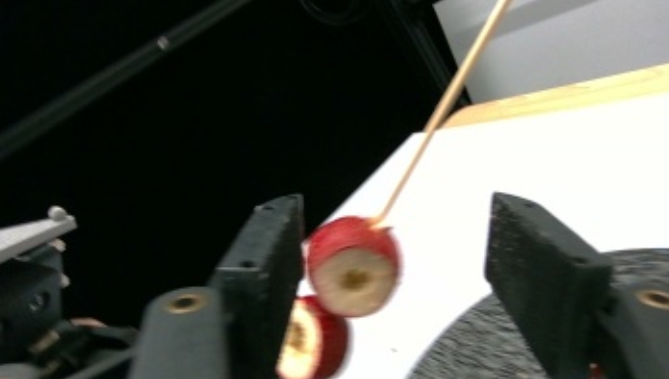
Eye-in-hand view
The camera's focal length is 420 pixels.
What's the camera depth reading for the spot at pixel (x=202, y=331)?
Answer:
about 63mm
What's the camera depth reading for the spot at pixel (x=356, y=104)?
Answer:
about 1500mm
What's the camera depth reading for the spot at pixel (x=320, y=335)?
Answer:
about 129mm
What's the camera depth reading for the spot at pixel (x=475, y=366)?
Answer:
about 213mm
What's the camera depth reading for the spot at pixel (x=245, y=91)?
Answer:
about 1307mm
What's the camera depth reading for the spot at pixel (x=283, y=29)?
Answer:
about 1361mm
Camera-to-spot at pixel (x=437, y=299) range?
Answer:
about 299mm
